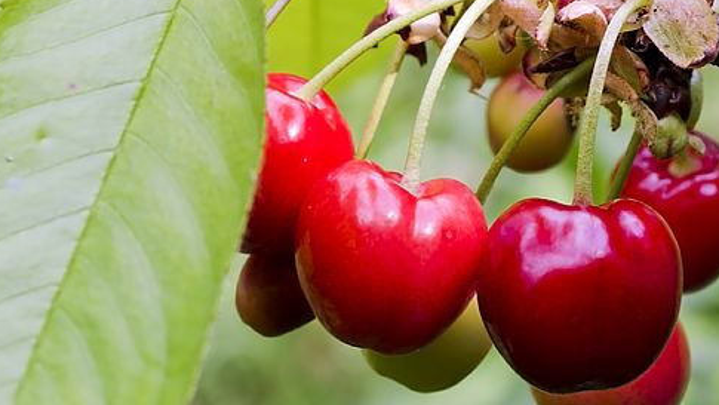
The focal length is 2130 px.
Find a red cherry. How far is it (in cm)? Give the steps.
Location: (580, 291)
Edges: (479, 301), (679, 282)
Span in the image = sqrt((679 - 479)^2 + (301 - 282)^2) = 201 px
True span ≈ 2.1 cm
Depth = focal length * true span / span in the image = 2130 * 2.1 / 201 = 22.3 cm
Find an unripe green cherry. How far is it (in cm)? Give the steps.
Location: (438, 356)
Edges: (386, 377), (486, 336)
Span in the image = sqrt((486 - 386)^2 + (377 - 336)^2) = 108 px
True span ≈ 1.2 cm
Depth = focal length * true span / span in the image = 2130 * 1.2 / 108 = 23.7 cm
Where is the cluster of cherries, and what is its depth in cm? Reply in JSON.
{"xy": [529, 255], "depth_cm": 21.6}
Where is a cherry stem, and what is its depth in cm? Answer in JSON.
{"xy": [596, 97], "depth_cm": 21.7}
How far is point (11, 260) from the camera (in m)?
0.198
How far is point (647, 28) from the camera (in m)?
0.221
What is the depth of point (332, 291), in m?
0.216
